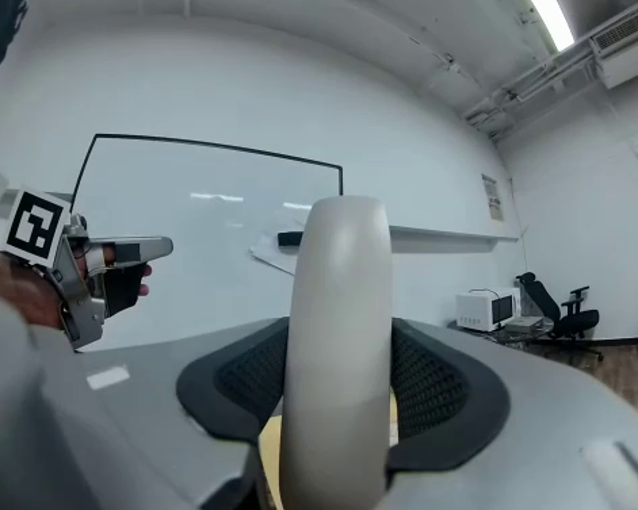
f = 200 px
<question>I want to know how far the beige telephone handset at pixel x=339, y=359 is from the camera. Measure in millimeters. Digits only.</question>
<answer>83</answer>
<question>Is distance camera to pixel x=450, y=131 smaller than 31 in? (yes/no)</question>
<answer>no</answer>
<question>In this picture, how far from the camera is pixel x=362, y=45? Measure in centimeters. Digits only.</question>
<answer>127.6</answer>
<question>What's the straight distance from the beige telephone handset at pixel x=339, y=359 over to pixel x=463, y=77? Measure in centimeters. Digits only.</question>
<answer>269.5</answer>
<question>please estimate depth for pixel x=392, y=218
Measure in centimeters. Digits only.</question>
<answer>121.8</answer>
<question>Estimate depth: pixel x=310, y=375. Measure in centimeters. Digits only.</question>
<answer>8.4</answer>
